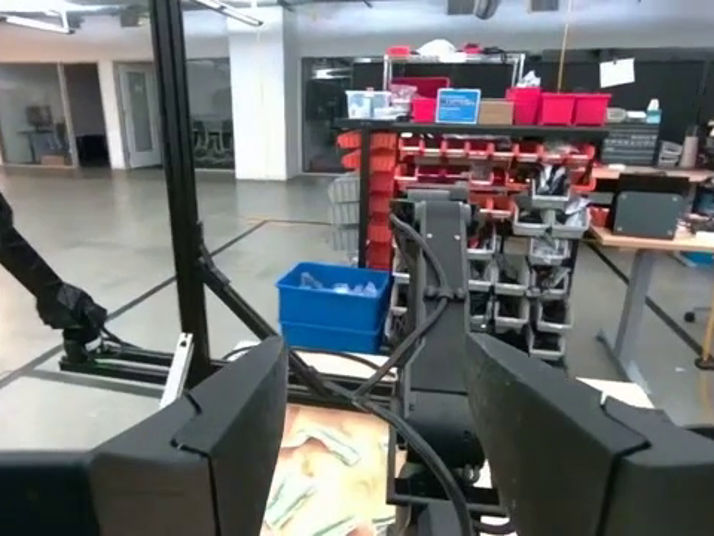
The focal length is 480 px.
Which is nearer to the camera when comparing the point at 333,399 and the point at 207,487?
the point at 207,487

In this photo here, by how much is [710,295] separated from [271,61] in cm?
499.9

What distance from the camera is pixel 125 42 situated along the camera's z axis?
18.888 ft

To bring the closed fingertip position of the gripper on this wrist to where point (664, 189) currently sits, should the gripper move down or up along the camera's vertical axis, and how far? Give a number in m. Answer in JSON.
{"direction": "up", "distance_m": 0.348}

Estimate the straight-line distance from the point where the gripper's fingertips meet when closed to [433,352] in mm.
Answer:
261

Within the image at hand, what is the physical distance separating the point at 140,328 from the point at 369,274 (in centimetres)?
139.7

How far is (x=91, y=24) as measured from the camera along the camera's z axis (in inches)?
218.00

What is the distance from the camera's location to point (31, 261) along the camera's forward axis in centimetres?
75.0

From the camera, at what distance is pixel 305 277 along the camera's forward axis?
2.815 m

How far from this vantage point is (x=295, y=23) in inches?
223.91

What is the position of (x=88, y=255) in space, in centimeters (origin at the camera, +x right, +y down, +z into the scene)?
(-232.9, -10.9, 402.2)

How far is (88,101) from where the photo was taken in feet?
19.025

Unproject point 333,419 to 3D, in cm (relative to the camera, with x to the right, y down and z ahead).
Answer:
(-3.7, 23.6, 75.0)

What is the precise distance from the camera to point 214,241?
176.02 inches

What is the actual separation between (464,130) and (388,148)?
55.8cm

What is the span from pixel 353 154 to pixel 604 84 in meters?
3.040

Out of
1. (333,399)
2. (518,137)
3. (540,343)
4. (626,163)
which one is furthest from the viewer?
(626,163)

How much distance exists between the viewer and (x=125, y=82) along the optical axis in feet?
19.481

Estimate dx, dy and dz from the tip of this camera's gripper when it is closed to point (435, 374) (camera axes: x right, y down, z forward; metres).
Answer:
(0.052, 0.057, 0.240)

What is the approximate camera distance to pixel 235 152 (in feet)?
20.251

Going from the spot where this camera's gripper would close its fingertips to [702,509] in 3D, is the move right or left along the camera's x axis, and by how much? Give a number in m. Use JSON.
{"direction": "right", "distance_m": 0.030}

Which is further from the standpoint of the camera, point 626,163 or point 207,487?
point 626,163

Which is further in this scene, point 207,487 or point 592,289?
point 592,289

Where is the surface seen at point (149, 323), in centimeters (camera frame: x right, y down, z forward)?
(-126.7, 34.1, 285.5)

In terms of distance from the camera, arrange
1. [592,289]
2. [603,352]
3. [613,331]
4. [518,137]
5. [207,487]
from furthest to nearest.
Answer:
1. [592,289]
2. [613,331]
3. [603,352]
4. [518,137]
5. [207,487]

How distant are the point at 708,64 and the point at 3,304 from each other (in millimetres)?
5886

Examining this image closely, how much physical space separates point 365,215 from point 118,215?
3.527 meters
